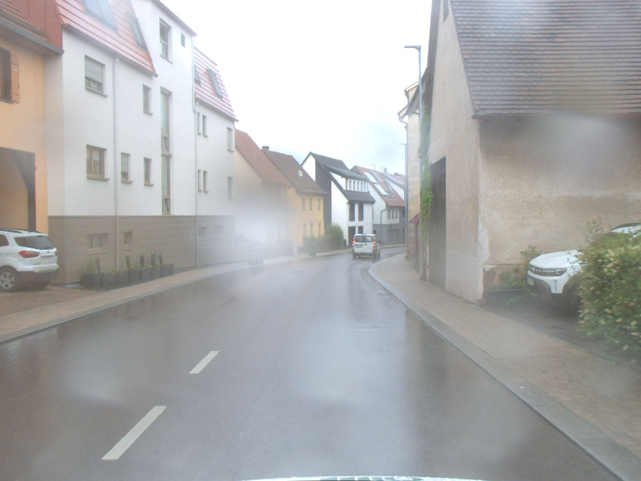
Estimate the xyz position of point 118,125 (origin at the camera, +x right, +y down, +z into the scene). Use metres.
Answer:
(-7.42, -4.03, 23.96)

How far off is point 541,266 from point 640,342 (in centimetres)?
567

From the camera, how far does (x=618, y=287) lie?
24.2 feet

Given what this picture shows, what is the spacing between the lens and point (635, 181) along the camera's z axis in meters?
14.4

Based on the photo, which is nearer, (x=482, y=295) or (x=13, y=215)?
(x=482, y=295)

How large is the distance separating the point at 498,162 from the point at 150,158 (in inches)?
674

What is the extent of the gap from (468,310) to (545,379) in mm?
6543

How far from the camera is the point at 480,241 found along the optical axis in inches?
583

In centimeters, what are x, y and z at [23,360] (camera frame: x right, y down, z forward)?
(-817, 316, 1805)

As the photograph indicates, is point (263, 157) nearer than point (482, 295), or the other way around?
point (482, 295)

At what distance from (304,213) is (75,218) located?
1738 inches

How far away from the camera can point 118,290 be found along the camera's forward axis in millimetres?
20285

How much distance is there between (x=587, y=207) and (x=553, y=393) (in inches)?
343

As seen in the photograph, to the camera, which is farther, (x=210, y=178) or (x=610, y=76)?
(x=210, y=178)

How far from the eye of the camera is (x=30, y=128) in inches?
771

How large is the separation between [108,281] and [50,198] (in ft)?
11.2

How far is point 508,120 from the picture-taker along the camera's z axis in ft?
47.5

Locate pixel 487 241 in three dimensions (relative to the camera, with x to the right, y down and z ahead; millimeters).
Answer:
(3783, 23, 14567)

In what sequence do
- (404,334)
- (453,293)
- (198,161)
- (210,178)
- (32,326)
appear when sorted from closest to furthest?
(404,334) < (32,326) < (453,293) < (198,161) < (210,178)

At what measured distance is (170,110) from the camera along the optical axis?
98.9ft

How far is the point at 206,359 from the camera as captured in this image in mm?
8530

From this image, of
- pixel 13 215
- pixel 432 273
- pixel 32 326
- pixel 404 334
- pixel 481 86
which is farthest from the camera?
pixel 432 273

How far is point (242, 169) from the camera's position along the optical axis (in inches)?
1999
